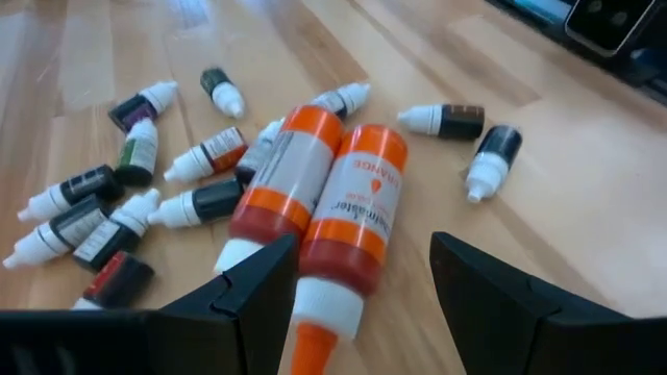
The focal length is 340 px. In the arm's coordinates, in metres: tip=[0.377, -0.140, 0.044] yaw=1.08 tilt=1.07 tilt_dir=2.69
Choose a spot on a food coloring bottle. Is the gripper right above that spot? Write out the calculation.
Food coloring bottle: pixel (278, 201)
Going straight down, the gripper lands at: (367, 279)
Offset right in the image ≈ -0.035 m
Offset up in the image ≈ 0.032 m
Image right, in the arm's axes = (cos(yaw), sin(yaw)) = (cos(1.08), sin(1.08)) = (0.471, 0.882)
Image up, in the arm's axes = (-sin(yaw), cos(yaw)) = (-0.882, 0.471)
Move = offset right · image right + offset up · image up = -0.035 · (0.471, 0.882) + 0.032 · (-0.882, 0.471) = (-0.045, -0.016) m
Goal = tip + move = (0.377, -0.140) + (-0.045, -0.016) = (0.332, -0.156) m
Length of the move = √((-0.045)² + (-0.016)²) = 0.048 m
Lined up (within 0.02 m)? 0.048 ≥ 0.02, so no
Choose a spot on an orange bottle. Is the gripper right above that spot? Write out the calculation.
Orange bottle: pixel (341, 255)
Going straight down, the gripper lands at: (367, 279)
Offset right in the image ≈ -0.010 m
Offset up in the image ≈ 0.007 m
Image right, in the arm's axes = (cos(yaw), sin(yaw)) = (cos(1.08), sin(1.08)) = (0.471, 0.882)
Image up, in the arm's axes = (-sin(yaw), cos(yaw)) = (-0.882, 0.471)
Move = offset right · image right + offset up · image up = -0.010 · (0.471, 0.882) + 0.007 · (-0.882, 0.471) = (-0.011, -0.006) m
Goal = tip + move = (0.377, -0.140) + (-0.011, -0.006) = (0.366, -0.146) m
Length of the move = √((-0.011)² + (-0.006)²) = 0.013 m
Lined up (within 0.02 m)? 0.013 < 0.02, so yes
